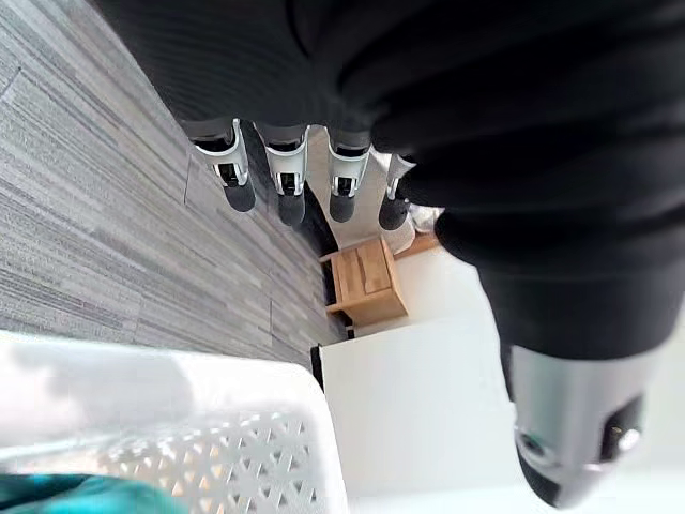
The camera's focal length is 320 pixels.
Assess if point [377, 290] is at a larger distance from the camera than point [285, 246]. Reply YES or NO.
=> YES
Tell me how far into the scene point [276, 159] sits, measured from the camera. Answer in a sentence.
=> Point [276, 159] is at a depth of 5.9 in.
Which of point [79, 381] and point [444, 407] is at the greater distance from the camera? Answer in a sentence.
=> For point [79, 381] versus point [444, 407], the deeper object is point [444, 407].
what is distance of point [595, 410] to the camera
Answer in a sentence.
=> Point [595, 410] sits 2.4 in from the camera.
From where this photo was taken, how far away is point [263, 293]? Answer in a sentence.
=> From the viewpoint of this photo, point [263, 293] is 44.0 in away.
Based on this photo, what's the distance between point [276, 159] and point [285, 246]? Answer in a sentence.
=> The 3D distance between point [276, 159] and point [285, 246] comes to 49.5 in.
